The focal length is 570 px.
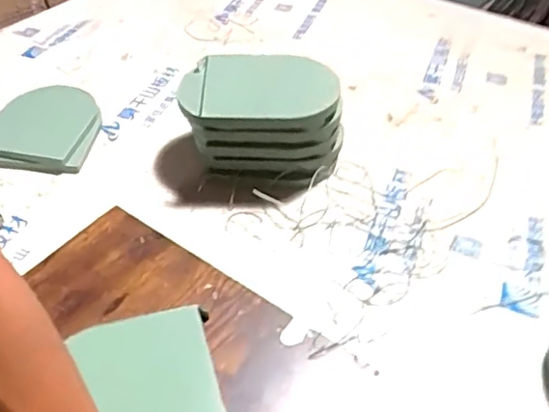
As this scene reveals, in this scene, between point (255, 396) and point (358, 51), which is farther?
point (358, 51)

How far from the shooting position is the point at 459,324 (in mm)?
622

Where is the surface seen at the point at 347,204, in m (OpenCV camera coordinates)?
(0.093, -0.003, 0.739)

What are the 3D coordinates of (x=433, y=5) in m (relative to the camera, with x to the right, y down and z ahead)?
(0.303, -0.384, 1.090)

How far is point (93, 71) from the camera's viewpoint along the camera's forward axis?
94.4cm

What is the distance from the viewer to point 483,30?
3.342 feet

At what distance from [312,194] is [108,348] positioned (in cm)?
31.9

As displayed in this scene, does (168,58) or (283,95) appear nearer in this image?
(283,95)

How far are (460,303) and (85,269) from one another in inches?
16.67

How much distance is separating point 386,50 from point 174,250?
0.55 meters

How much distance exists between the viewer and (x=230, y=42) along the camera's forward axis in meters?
1.02

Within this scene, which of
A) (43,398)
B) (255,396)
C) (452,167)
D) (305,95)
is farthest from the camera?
(452,167)

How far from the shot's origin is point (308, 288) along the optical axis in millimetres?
639

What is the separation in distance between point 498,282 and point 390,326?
144mm

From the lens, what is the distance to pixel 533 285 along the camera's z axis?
2.185 ft

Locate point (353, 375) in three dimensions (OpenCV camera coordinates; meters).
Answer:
(0.076, 0.165, 0.576)

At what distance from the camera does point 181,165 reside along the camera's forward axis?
0.78 m

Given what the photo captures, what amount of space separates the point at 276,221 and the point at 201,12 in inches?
22.72

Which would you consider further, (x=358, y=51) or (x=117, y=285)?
(x=358, y=51)

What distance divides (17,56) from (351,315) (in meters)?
0.75

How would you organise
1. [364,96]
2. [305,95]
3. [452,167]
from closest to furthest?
[305,95] < [452,167] < [364,96]

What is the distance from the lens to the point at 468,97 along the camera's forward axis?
2.979 feet

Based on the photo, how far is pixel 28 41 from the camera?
39.98 inches
